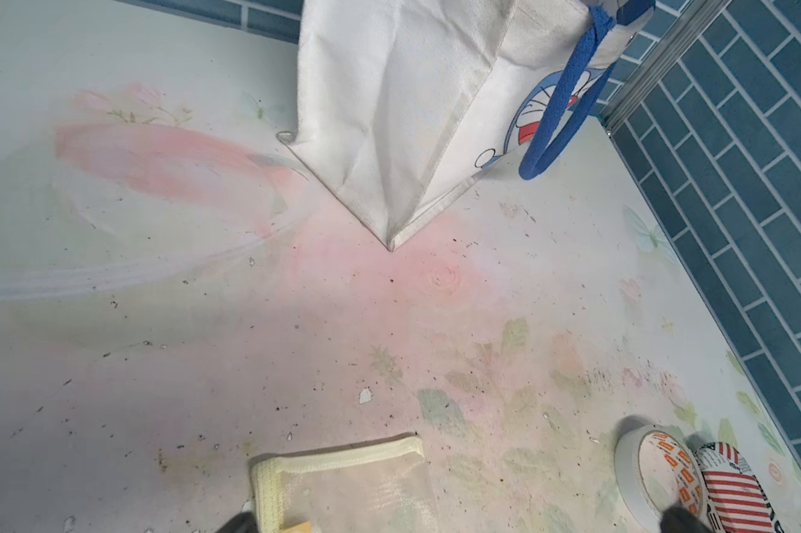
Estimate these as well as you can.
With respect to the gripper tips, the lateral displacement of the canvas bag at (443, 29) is 12 mm to the left.
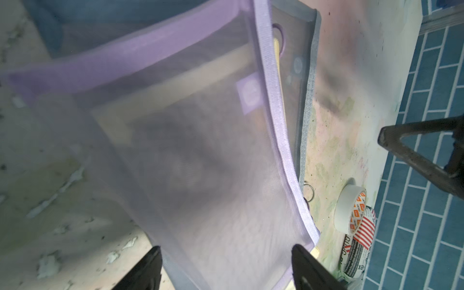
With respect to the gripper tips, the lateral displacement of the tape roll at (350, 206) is 224 mm to the right.
